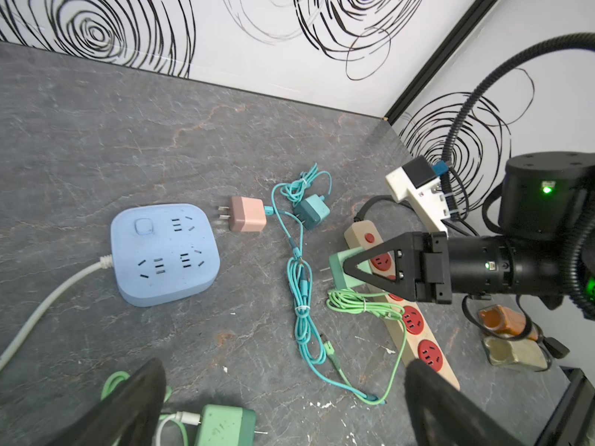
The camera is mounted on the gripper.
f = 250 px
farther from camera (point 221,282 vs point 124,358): point 221,282
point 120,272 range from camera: 22.3 centimetres
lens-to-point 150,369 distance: 8.1 centimetres
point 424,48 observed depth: 68.6 centimetres
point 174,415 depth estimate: 20.3 centimetres
